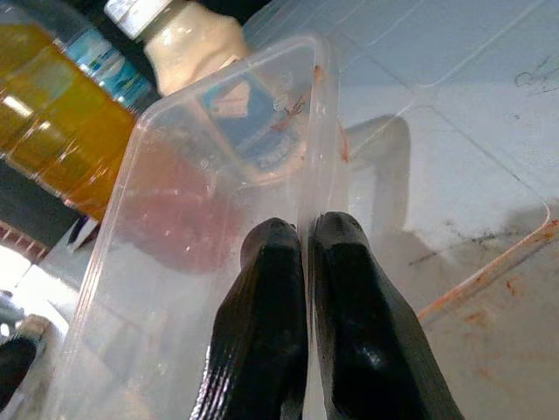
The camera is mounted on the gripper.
Input: Are the camera and the spot at pixel column 526, row 319 separated by more than 20 cm?
Output: Nope.
Input: whats closer to the camera the spot at pixel column 460, row 121 or the spot at pixel column 447, row 67
Tell me briefly.
Output: Closer: the spot at pixel column 460, row 121
Input: The spot at pixel column 99, row 269 is how far from the spot at pixel column 462, row 81? Tell me briefly.
Output: They're about 18.8 cm apart.
Input: So how far away from us is the spot at pixel column 60, row 83 in this picture? Tell me briefly.
Output: It's 17.0 cm away.
Input: Depth of the spot at pixel column 480, row 140 from the viewer? Tell me briefly.
Output: 13.8 cm.
Input: From the viewpoint of this shot, is the spot at pixel column 99, row 269 under 11 cm away?
Output: Nope.
Input: how far away is the spot at pixel column 462, row 81 from the camera in this shot
Tell me briefly.
Output: The depth is 16.6 cm.
